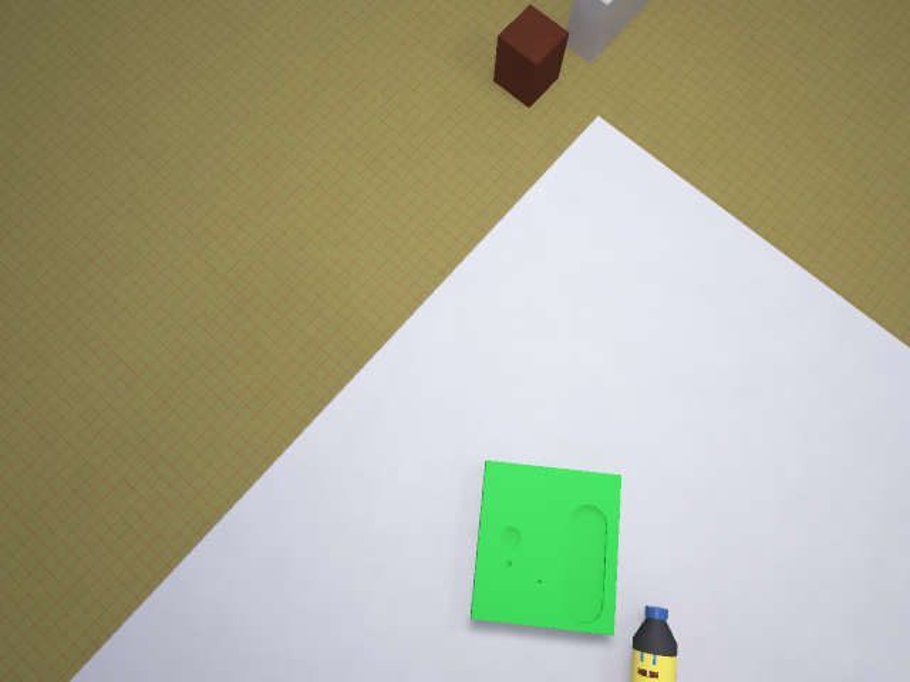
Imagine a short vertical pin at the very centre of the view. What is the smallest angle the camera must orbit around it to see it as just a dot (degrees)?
14 degrees
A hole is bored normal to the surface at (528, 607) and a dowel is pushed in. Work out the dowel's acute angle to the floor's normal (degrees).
0 degrees
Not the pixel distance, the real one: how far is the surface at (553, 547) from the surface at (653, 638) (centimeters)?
16.8 cm
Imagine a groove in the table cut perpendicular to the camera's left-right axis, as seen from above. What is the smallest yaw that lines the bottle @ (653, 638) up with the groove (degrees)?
7 degrees
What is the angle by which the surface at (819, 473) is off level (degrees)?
0 degrees
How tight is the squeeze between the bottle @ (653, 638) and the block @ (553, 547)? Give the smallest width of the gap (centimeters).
2.6 cm
